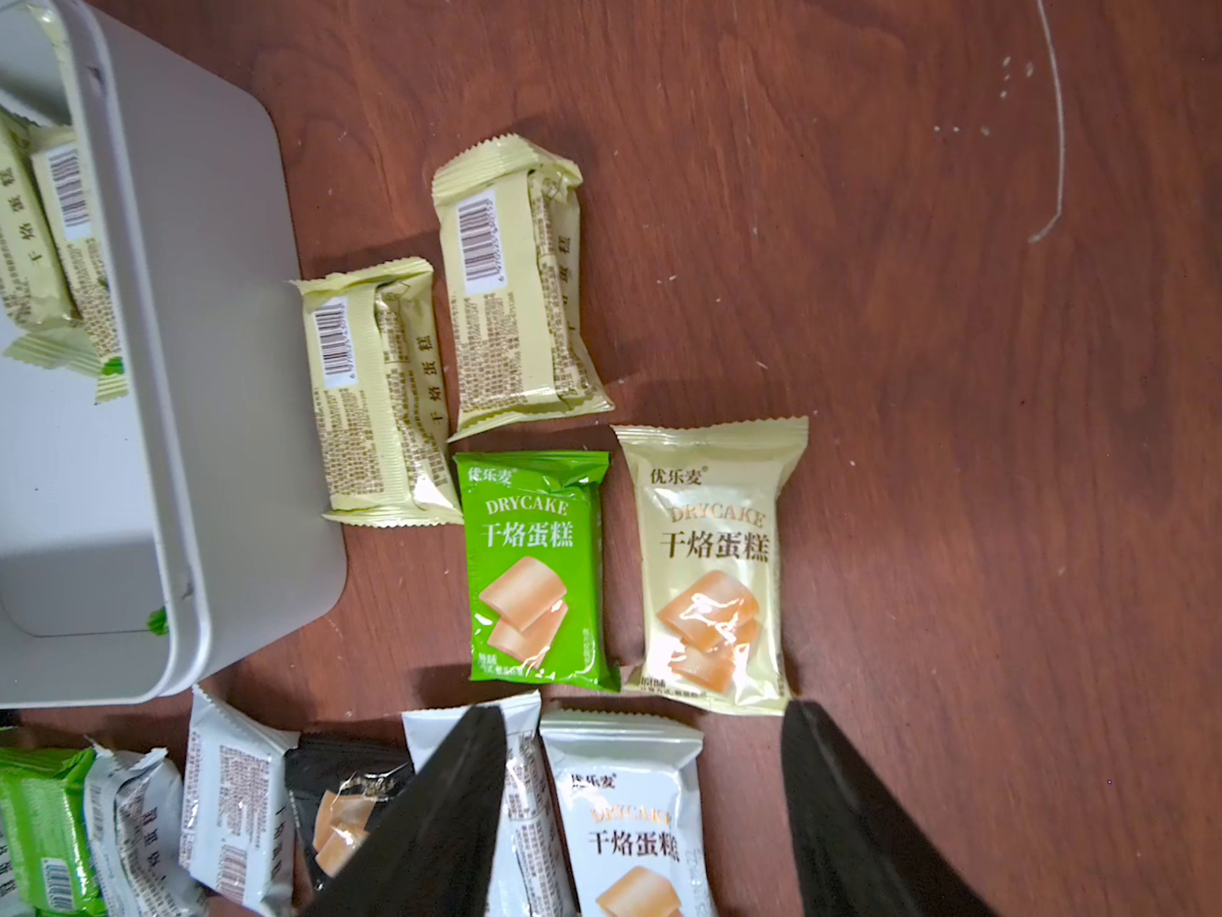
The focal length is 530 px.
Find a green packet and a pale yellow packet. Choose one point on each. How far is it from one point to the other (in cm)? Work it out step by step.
Green packet: at (533, 529), depth ≈ 16.2 cm
Pale yellow packet: at (711, 476), depth ≈ 14.7 cm
Gap across the image ≈ 5.5 cm
Depth gap = 16.2 - 14.7 = 1.5 cm
Distance = √(gap across the image² + depth gap²) = √(5.5² + 1.5²) = 5.7 cm
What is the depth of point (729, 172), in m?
0.155
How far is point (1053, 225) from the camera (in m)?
0.139
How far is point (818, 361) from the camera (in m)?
0.154
